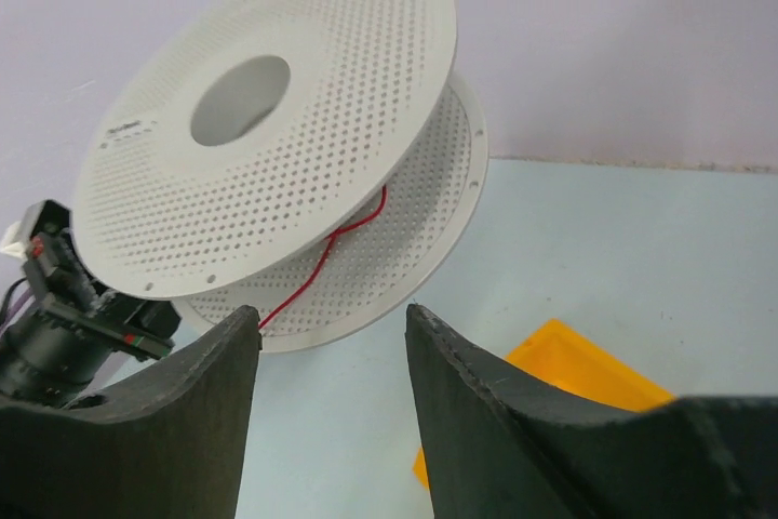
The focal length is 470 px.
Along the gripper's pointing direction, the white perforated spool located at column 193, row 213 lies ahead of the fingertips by 4.4 centimeters.
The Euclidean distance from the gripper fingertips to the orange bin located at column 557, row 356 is 33.9 centimeters.
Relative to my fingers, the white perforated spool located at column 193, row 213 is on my left.
